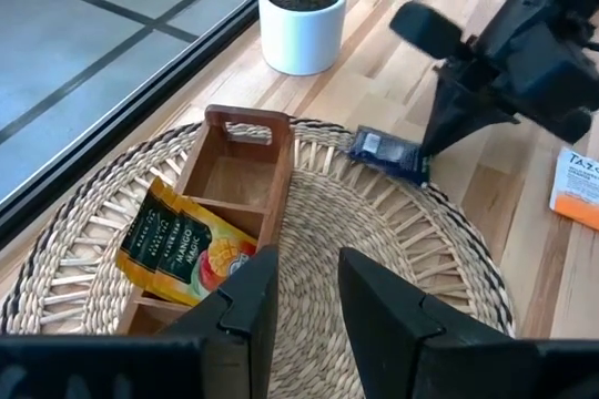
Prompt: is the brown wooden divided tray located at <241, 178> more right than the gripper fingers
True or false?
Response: false

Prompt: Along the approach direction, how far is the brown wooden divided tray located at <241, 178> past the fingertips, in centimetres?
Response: Roughly 20.8 cm ahead of the tips.

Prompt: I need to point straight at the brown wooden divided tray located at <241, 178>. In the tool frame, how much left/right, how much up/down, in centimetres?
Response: Aligning the claw with the brown wooden divided tray located at <241, 178> in the gripper's own frame takes 4.7 cm to the left and 3.3 cm down.

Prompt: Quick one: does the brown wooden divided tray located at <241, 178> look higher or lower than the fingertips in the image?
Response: In the image, the brown wooden divided tray located at <241, 178> appears higher than the fingertips.

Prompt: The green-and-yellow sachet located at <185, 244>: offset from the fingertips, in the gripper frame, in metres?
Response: Measured from the fingertips in the gripper's frame, the green-and-yellow sachet located at <185, 244> lies 0.072 m to the left, 0.048 m down and 0.109 m forward.

